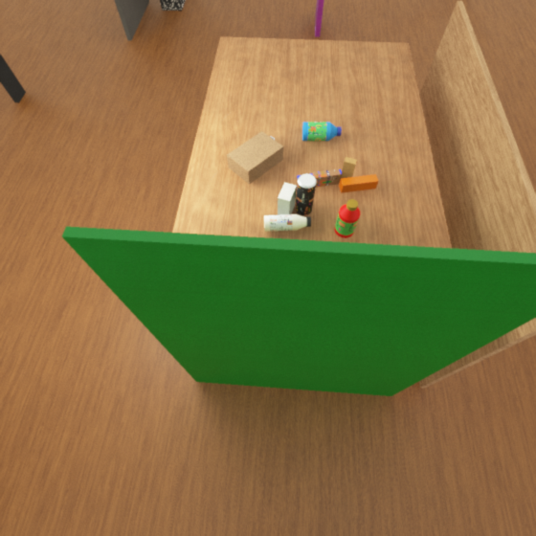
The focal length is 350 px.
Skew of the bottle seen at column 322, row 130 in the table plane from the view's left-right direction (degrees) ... 1
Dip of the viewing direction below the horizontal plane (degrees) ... 61
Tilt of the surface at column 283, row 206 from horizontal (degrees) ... 90
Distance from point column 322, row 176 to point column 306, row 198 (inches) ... 5.6
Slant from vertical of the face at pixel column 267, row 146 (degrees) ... 90
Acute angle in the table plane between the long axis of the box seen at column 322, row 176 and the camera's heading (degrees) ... 81
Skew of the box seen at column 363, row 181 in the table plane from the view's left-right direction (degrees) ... 9
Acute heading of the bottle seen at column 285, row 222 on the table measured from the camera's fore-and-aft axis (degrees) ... 88
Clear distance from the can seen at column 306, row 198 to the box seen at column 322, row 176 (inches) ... 2.8
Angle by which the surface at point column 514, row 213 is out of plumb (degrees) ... 0
